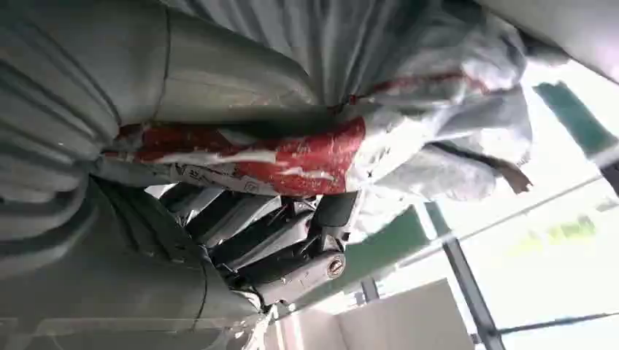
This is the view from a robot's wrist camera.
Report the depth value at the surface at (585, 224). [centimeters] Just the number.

157

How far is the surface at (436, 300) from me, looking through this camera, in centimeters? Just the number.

181

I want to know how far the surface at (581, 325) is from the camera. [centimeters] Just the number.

154

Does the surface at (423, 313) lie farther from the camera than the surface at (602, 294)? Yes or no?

Yes

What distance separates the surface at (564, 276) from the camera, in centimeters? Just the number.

161

